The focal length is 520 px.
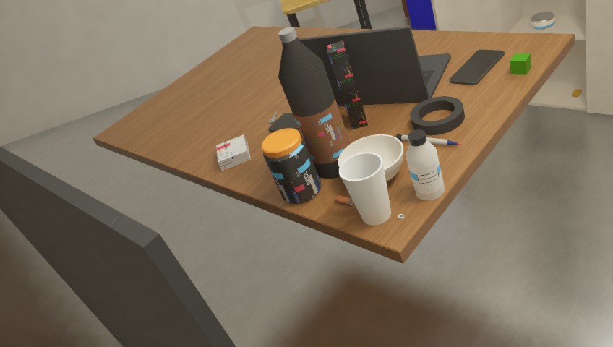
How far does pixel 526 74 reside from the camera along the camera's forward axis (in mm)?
1139

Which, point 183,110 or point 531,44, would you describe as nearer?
point 531,44

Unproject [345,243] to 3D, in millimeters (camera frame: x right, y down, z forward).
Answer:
(143, 253, 1884)

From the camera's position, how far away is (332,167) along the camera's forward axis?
1054 mm

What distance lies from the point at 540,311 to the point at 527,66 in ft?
2.299

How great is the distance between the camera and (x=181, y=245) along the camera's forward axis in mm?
2191

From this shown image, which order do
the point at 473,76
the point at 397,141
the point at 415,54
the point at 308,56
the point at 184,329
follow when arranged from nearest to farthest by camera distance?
the point at 184,329, the point at 308,56, the point at 397,141, the point at 415,54, the point at 473,76

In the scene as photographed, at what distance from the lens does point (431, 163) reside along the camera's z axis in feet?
2.899

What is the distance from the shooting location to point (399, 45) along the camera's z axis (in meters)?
1.094

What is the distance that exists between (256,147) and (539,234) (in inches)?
37.99

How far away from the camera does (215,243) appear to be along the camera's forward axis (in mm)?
2127

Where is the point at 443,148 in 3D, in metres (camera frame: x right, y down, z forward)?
(0.272, -0.049, 1.031)

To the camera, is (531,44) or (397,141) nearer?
(397,141)

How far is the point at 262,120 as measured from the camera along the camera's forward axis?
1372mm

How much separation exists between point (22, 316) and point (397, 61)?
6.272 feet

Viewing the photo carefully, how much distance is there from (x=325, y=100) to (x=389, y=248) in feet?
0.987

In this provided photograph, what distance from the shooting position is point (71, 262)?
1.093 meters
